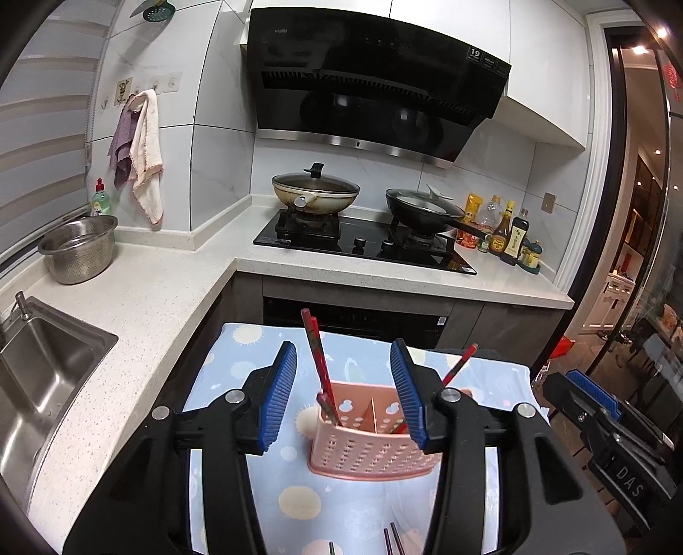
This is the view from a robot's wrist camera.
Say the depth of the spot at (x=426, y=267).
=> About 83.2 cm from the camera.
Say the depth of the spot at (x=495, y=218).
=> About 115.3 cm from the camera.
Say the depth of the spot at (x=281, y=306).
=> About 77.6 cm from the camera.
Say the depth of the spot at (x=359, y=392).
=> About 28.0 cm from the camera.
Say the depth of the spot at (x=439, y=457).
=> About 27.3 cm from the camera.
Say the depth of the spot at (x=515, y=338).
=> About 88.8 cm from the camera.
